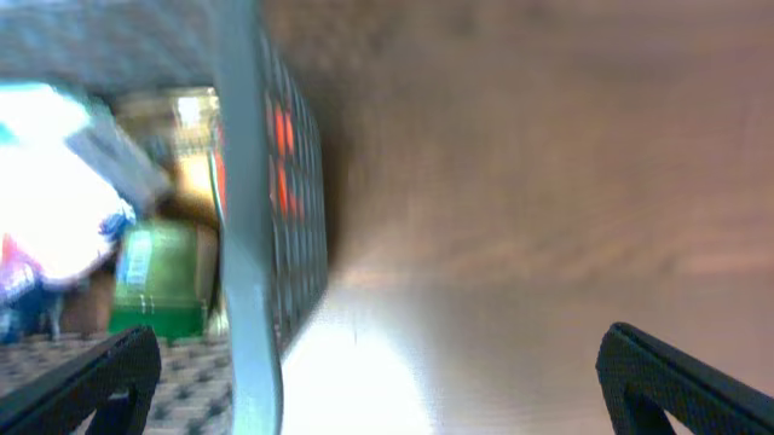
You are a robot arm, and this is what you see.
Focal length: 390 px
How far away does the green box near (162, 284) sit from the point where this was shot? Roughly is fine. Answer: 33 cm
